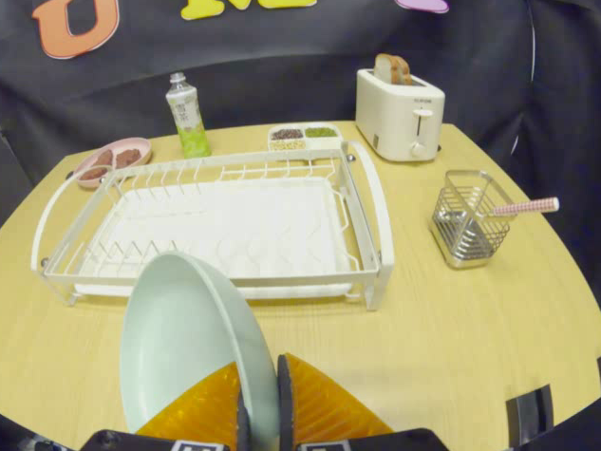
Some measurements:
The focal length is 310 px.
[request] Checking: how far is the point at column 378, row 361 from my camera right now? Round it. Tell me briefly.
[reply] Its depth is about 26 cm.
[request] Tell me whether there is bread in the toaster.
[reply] Yes, there is.
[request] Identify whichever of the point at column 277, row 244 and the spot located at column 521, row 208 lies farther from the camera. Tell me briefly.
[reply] I think the point at column 277, row 244.
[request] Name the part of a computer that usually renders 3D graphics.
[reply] The graphics card (GPU)
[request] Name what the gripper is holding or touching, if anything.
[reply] A pale green dish
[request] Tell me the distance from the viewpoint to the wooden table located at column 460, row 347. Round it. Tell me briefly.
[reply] Its depth is about 27 cm.
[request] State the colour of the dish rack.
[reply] The dish rack is white.
